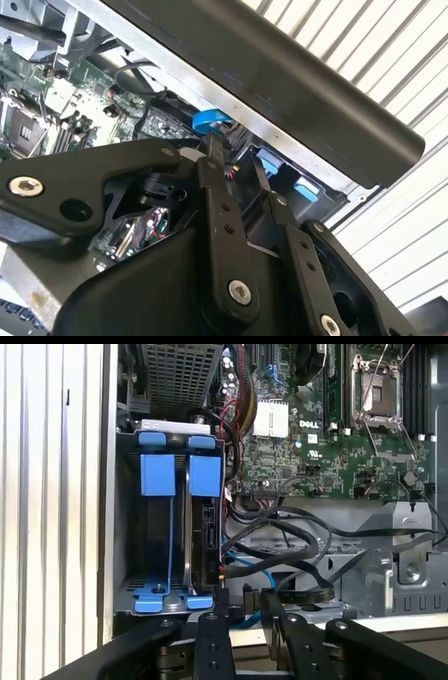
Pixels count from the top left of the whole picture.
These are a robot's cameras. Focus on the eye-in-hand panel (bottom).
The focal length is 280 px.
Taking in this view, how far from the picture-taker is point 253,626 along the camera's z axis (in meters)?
0.179

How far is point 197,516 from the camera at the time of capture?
0.185 meters

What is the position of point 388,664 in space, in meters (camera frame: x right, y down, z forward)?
(0.051, 0.046, 0.085)

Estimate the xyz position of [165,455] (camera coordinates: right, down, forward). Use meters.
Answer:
(-0.037, -0.039, 0.176)

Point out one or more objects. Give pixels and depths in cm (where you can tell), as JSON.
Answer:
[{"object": "blue wire", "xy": [272, 579]}, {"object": "motherboard", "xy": [308, 455], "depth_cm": 34.7}, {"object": "disk", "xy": [205, 533], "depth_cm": 18.5}, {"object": "black cables", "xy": [301, 533]}]

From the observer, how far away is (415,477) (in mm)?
379

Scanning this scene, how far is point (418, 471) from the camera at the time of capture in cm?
38.4

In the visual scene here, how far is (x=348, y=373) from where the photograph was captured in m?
0.355

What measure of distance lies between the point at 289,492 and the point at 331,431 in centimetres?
9.8

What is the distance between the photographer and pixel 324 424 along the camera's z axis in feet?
1.148

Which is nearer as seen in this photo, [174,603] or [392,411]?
[174,603]

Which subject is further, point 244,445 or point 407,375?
point 407,375

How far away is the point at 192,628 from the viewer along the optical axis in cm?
11.3

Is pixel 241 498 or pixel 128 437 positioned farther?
pixel 241 498

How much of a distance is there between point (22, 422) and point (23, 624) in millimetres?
215

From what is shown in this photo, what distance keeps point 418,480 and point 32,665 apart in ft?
1.722

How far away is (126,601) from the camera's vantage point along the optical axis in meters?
0.177

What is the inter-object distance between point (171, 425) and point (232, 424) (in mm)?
102
